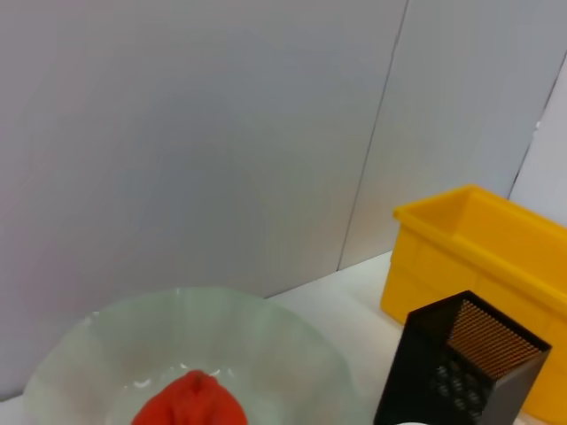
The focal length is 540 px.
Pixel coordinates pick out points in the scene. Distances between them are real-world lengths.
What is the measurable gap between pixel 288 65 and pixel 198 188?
116 millimetres

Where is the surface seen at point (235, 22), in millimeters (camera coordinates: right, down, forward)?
(-28, -128, 362)

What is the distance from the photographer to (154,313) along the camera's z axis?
1.383ft

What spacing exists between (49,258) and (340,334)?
27.6 centimetres

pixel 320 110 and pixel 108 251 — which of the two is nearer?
pixel 108 251

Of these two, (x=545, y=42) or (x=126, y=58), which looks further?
(x=545, y=42)

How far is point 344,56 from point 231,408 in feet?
0.95

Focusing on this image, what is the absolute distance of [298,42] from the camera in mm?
409

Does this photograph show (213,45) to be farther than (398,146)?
No

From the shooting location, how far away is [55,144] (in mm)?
321

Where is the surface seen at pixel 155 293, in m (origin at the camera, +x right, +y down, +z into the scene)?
(-0.095, 0.062, 0.423)

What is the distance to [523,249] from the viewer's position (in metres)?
0.55

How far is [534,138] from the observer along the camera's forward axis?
81.3 centimetres

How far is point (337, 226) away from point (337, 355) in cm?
18.4

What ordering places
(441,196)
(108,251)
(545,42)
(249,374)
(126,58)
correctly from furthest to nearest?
1. (545,42)
2. (441,196)
3. (249,374)
4. (108,251)
5. (126,58)

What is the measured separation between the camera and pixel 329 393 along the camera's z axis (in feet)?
1.29

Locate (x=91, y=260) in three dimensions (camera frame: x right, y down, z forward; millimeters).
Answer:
(-129, 32, 378)

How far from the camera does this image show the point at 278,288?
0.55 metres

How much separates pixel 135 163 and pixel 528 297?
0.32 m

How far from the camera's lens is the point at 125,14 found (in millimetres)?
313

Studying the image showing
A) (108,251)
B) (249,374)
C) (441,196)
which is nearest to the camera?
(108,251)

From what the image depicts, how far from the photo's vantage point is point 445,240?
469 mm

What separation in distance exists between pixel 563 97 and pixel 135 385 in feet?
2.28
